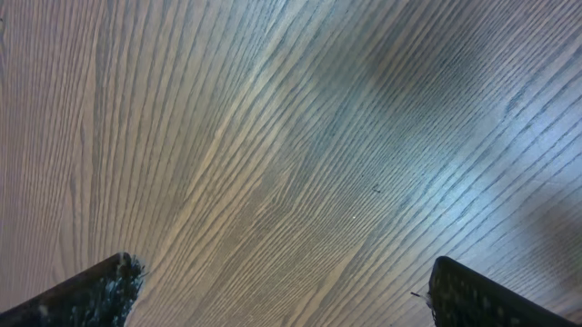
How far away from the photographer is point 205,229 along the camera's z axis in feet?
1.020

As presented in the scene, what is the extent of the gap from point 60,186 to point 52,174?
15 mm

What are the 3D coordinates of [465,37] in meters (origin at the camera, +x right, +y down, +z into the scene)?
(0.115, -0.081, 0.189)

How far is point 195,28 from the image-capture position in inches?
8.74

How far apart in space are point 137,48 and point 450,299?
0.866 feet

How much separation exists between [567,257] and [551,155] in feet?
0.323

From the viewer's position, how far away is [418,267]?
277mm

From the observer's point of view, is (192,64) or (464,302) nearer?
(464,302)

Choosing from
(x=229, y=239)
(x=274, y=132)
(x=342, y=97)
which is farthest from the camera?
(x=229, y=239)

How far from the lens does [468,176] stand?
229 mm

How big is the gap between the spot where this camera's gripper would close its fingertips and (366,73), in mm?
163

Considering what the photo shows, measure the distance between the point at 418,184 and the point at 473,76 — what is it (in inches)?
3.52

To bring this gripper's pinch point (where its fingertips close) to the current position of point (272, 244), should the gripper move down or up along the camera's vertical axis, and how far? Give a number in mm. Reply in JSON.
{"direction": "down", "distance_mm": 49}

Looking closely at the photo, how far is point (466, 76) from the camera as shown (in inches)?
7.83

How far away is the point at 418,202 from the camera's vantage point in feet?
0.811

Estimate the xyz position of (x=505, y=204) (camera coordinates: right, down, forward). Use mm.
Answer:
(173, 34, 233)

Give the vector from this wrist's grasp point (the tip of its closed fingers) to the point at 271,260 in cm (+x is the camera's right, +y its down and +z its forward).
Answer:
(-1.8, 6.8, 21.6)

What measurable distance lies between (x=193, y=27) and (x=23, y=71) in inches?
7.11

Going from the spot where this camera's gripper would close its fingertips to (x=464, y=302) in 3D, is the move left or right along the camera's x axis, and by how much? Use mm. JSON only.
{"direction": "right", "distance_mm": 47}

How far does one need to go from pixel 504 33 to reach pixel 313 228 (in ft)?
0.680

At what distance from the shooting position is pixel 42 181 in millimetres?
330

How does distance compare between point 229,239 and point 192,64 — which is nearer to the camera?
point 192,64

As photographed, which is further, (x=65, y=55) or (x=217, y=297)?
(x=217, y=297)

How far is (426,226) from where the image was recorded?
0.840ft

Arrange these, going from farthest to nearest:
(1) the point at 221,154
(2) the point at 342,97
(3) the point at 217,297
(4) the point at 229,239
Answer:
(3) the point at 217,297 → (4) the point at 229,239 → (1) the point at 221,154 → (2) the point at 342,97

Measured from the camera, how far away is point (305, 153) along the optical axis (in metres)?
0.248

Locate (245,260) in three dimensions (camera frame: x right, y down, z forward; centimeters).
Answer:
(-4.7, 10.6, 31.9)
